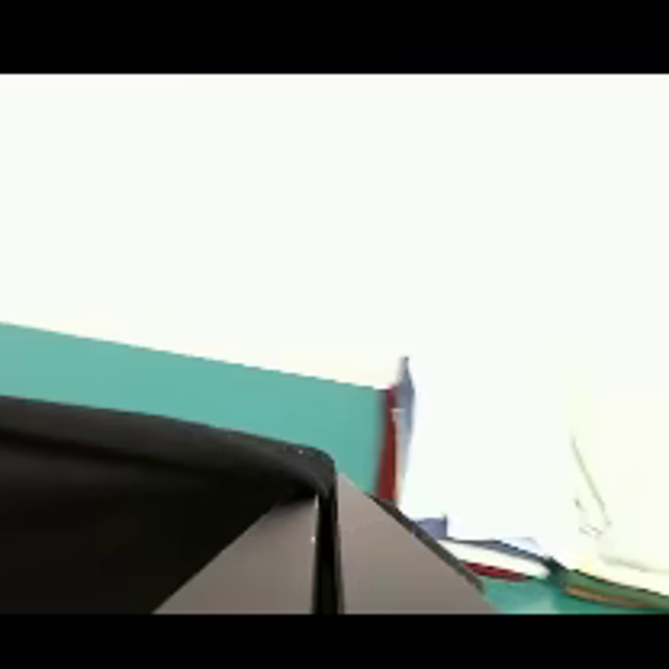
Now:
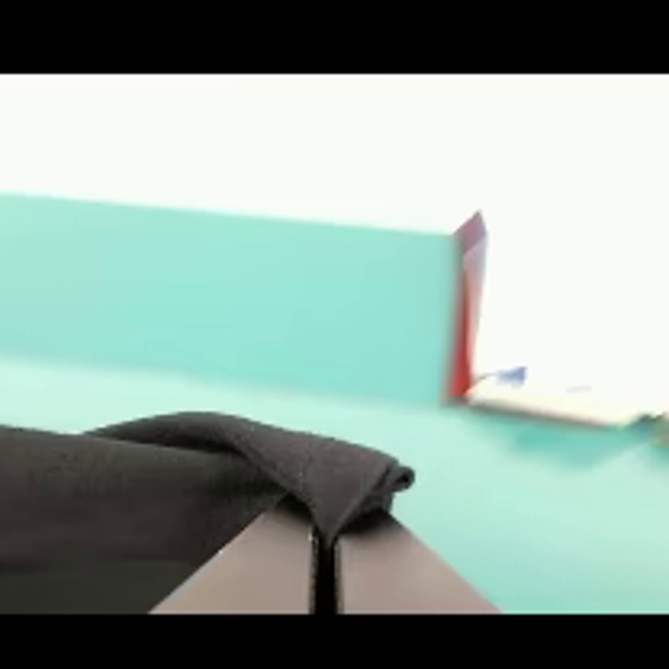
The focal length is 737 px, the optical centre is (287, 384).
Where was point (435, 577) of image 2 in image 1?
on the gripper
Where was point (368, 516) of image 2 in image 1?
on the gripper
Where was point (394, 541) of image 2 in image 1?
on the gripper
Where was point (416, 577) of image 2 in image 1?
on the gripper
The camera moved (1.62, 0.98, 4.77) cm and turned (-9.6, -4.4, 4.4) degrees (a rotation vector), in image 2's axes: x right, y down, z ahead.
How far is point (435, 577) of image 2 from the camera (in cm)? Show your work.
In image 1: it moves with the camera, so can't triangulate
Depth ≈ 11.2 cm
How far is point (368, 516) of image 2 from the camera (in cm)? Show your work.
In image 1: it moves with the camera, so can't triangulate
Depth ≈ 13.7 cm
